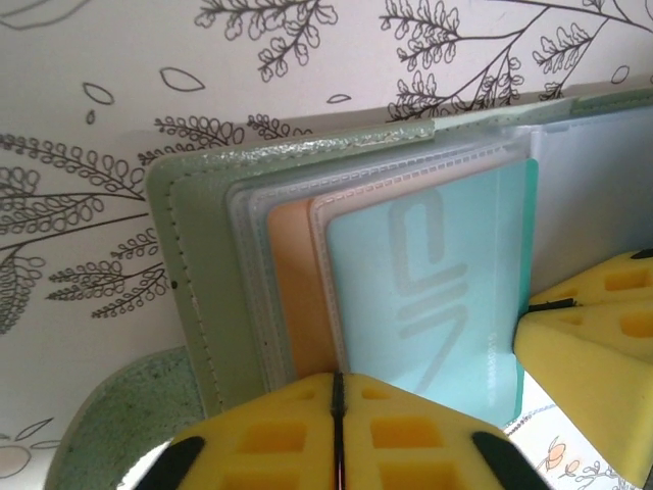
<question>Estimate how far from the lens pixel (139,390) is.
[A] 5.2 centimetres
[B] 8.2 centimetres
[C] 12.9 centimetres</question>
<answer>B</answer>
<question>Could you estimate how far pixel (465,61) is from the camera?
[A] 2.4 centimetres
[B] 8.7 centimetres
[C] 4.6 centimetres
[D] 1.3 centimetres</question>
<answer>B</answer>
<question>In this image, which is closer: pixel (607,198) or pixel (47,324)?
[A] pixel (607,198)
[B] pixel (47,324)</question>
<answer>B</answer>
